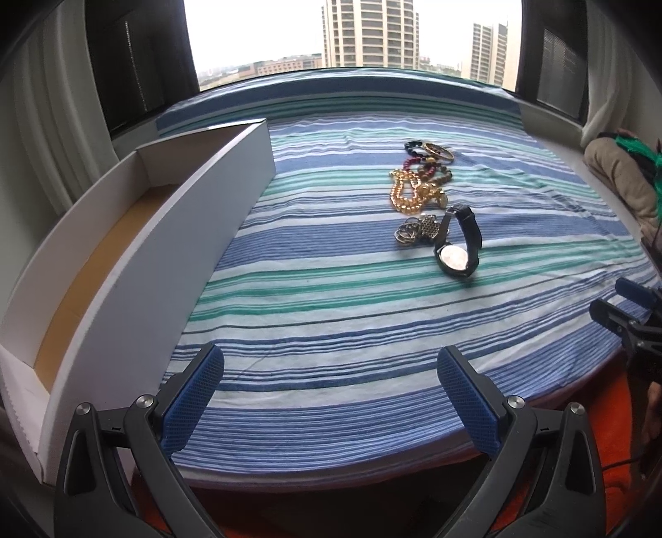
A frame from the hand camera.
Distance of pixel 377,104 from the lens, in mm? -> approximately 611 mm
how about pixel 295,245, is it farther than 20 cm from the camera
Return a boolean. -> true
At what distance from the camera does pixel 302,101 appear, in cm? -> approximately 59.1 cm
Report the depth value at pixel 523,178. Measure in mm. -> approximately 382 mm
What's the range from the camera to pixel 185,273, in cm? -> approximately 22.0 cm
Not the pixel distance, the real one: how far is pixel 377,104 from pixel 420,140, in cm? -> approximately 25.3 cm
